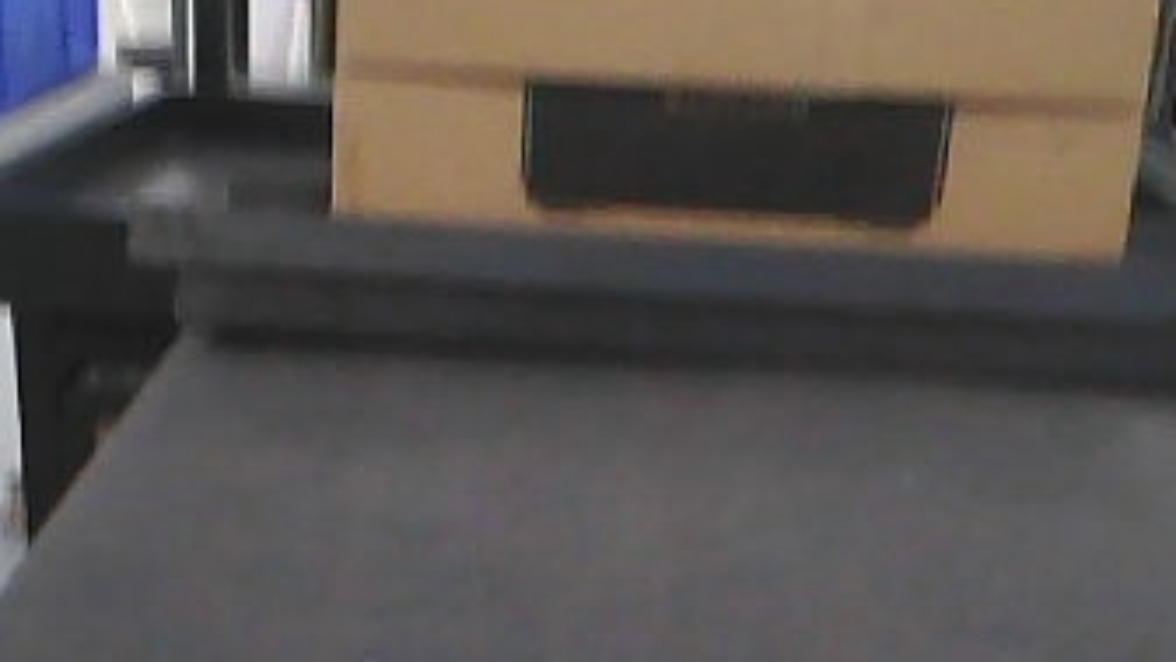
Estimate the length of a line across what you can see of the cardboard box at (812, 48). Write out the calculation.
Physical size ≈ 46.8 cm
Endpoints: (339, 23), (1150, 66)
Size in pixels = sqrt((1150 - 339)^2 + (66 - 23)^2) = 812 px
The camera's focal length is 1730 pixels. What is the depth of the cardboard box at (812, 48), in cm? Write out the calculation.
Depth = focal length * physical size / size in pixels = 1730 * 46.8 / 812 = 99.7 cm
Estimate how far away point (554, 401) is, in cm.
98.1
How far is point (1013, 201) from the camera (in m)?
1.023
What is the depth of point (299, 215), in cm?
103.7
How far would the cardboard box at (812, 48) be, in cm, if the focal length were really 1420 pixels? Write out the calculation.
Depth = focal length * physical size / size in pixels = 1420 * 46.8 / 812 = 81.8 cm
